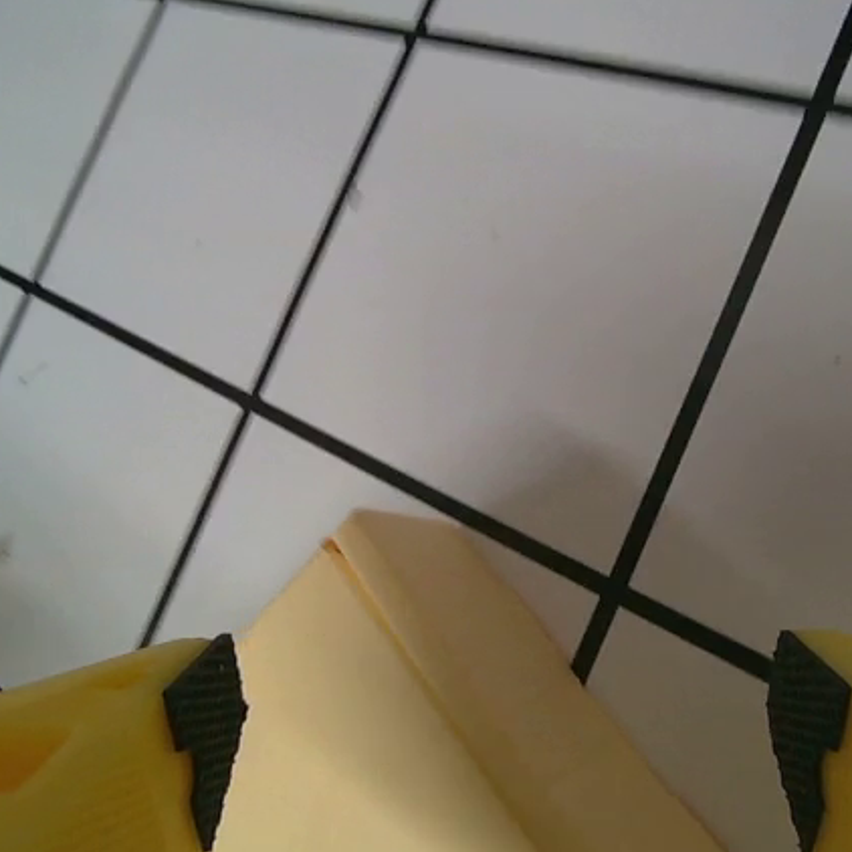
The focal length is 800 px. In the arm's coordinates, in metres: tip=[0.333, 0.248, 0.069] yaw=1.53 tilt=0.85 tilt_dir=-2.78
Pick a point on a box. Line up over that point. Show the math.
Box: pixel (449, 719)
Going straight down, the gripper lands at: (635, 658)
Offset right in the image: about -0.016 m
Offset up in the image: about -0.006 m
Image right, in the arm's axes = (cos(yaw), sin(yaw)) = (cos(1.53), sin(1.53)) = (0.041, 0.999)
Image up, in the arm's axes = (-sin(yaw), cos(yaw)) = (-0.999, 0.041)
Move = offset right * image right + offset up * image up = -0.016 * (0.041, 0.999) + (-0.006) * (-0.999, 0.041) = (0.005, -0.016) m
Goal = tip + move = (0.333, 0.248) + (0.005, -0.016) = (0.338, 0.232) m
Length of the move = sqrt(0.005^2 + (-0.016)^2) = 0.017 m
Lined up before moving (within 0.02 m)? 0.017 < 0.02, so yes
